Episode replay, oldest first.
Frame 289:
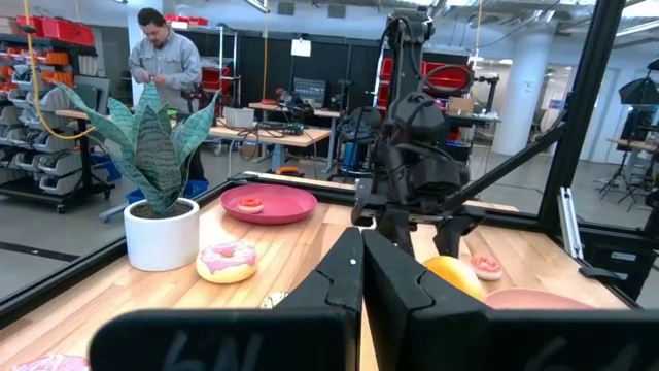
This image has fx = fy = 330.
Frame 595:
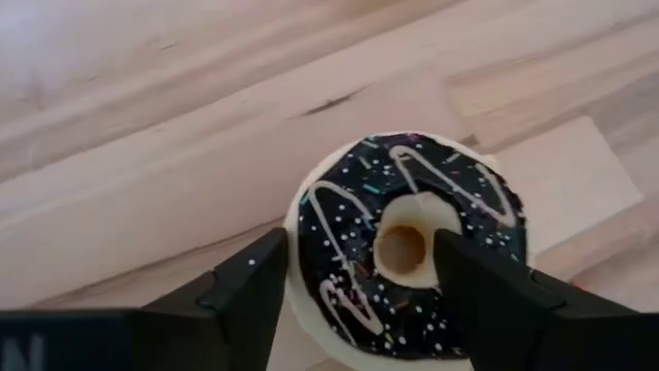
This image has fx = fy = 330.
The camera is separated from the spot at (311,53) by 15 cm.
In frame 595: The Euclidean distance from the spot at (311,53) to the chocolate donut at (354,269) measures 10 cm.
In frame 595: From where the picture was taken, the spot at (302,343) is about 12 cm away.
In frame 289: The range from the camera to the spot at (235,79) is 392 cm.
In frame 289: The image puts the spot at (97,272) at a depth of 43 cm.
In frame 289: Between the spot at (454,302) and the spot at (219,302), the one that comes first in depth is the spot at (454,302).
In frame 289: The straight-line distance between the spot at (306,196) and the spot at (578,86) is 59 cm.
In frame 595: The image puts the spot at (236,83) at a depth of 14 cm.
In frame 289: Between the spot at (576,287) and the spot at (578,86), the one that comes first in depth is the spot at (576,287).
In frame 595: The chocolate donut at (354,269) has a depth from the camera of 10 cm.
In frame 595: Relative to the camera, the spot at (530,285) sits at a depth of 7 cm.
